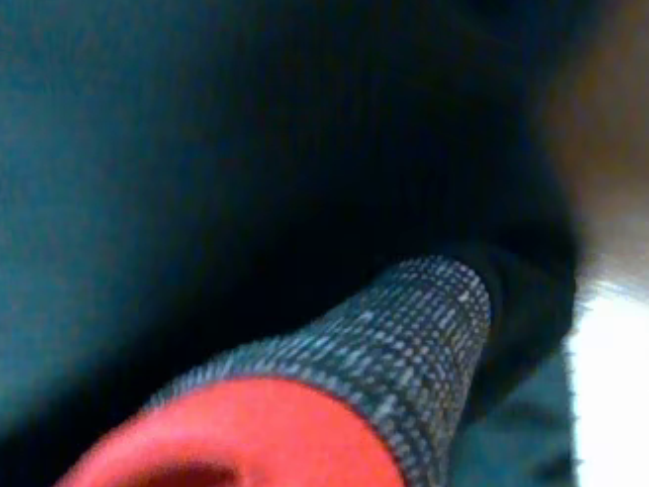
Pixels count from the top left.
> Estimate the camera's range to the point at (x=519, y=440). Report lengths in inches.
The point at (x=519, y=440) sits about 5.2 inches away.
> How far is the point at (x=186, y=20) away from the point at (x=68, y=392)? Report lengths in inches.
About 3.7 inches, straight-line.
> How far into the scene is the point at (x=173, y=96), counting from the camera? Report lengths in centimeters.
It's about 14.2 centimeters away.
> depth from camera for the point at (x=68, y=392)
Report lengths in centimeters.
I'd estimate 16.4 centimeters.
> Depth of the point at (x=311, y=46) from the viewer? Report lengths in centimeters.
The camera is 13.0 centimeters from the point at (x=311, y=46).
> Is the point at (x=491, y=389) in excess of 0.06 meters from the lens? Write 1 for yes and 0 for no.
1
